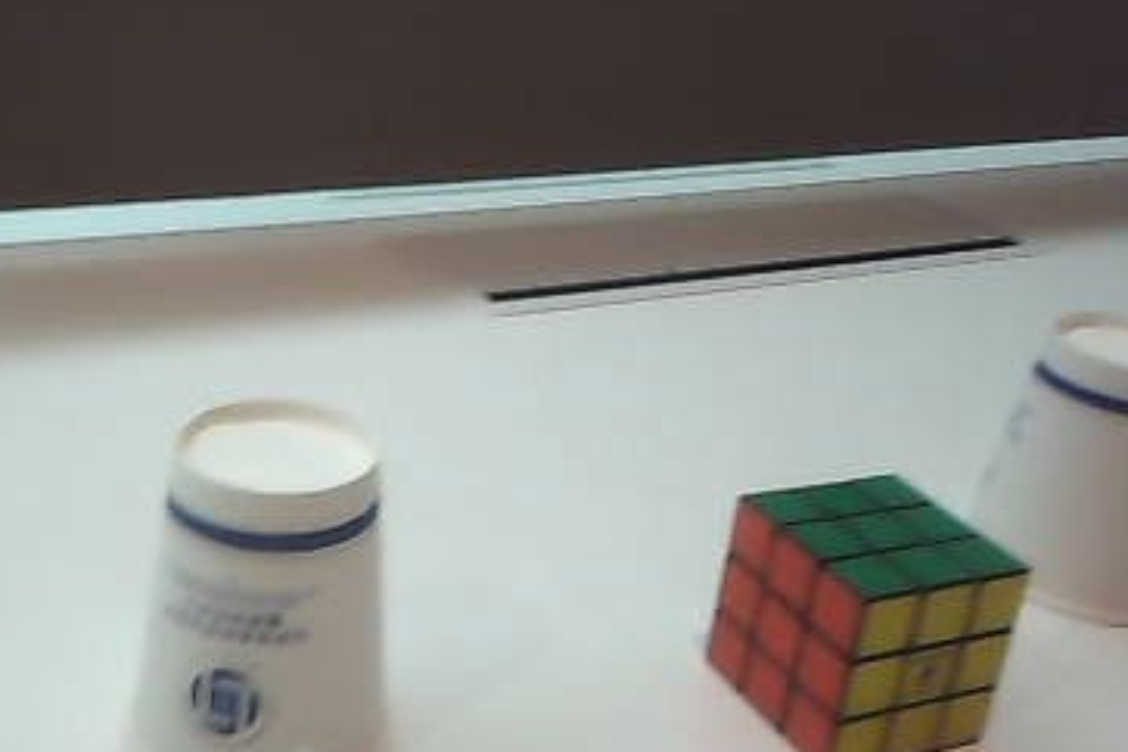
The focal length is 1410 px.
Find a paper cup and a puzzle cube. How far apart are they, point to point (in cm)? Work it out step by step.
Paper cup: pixel (1092, 476), depth ≈ 45.6 cm
Puzzle cube: pixel (865, 601), depth ≈ 36.2 cm
Difference across the image ≈ 10.7 cm
Depth difference = 45.6 − 36.2 = 9.4 cm
Total distance = √(difference across the image² + depth difference²) = √(10.7² + 9.4²) = 14.2 cm
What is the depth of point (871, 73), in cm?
90.5
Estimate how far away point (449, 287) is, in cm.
71.0
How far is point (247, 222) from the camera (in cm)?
77.7
